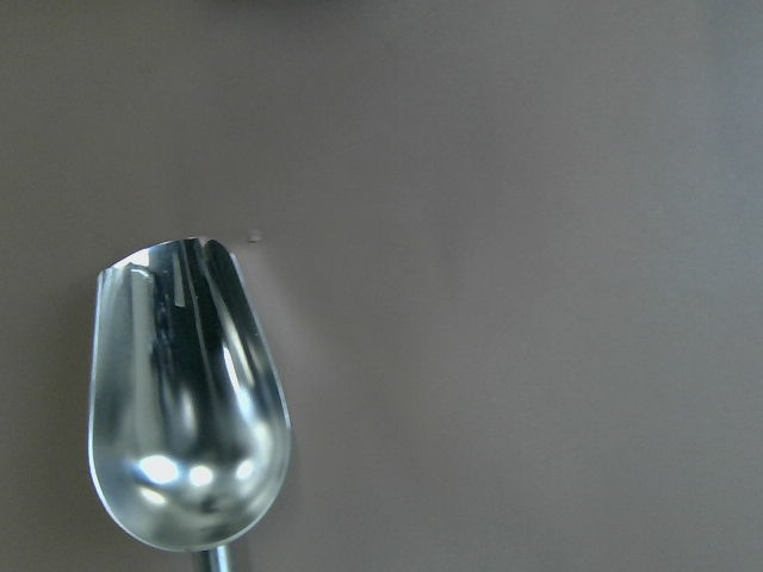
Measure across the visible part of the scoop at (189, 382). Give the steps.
Physical span ≈ 16.1 cm
Endpoints: (189, 238), (189, 549)
Span in the image = 549 − 238 = 311 px
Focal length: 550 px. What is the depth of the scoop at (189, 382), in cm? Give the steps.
Depth = focal length × physical span / span in the image = 550 × 16.1 / 311 = 28.5 cm
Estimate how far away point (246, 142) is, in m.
0.286
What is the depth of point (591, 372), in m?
0.288
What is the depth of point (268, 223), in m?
0.289
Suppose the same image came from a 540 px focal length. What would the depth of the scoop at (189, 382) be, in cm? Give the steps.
Depth = focal length × physical span / span in the image = 540 × 16.1 / 311 = 28.0 cm
